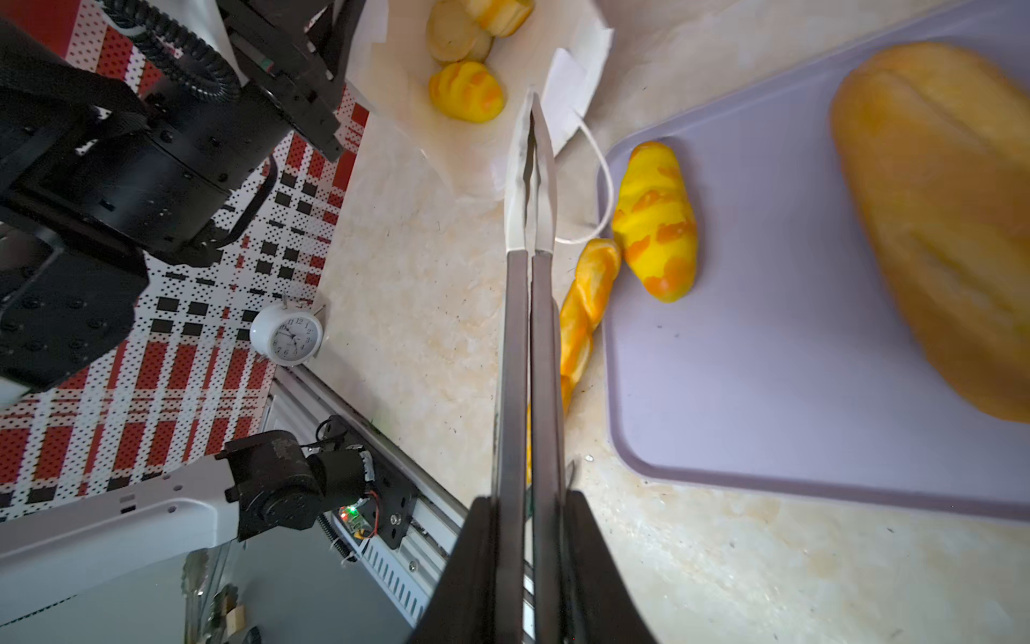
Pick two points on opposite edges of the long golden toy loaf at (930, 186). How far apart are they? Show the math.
Actual size ≈ 16.1 cm
Edge pixels: (930, 42), (930, 363)
Apparent size = 363 - 42 = 321 px
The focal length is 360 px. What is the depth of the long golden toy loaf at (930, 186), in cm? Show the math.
Depth = focal length * actual size / apparent size = 360 * 16.1 / 321 = 18.1 cm
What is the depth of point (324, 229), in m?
0.654
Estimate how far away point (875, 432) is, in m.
0.213
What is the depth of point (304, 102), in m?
0.204
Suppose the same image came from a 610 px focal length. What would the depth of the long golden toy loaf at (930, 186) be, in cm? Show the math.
Depth = focal length * actual size / apparent size = 610 * 16.1 / 321 = 30.6 cm
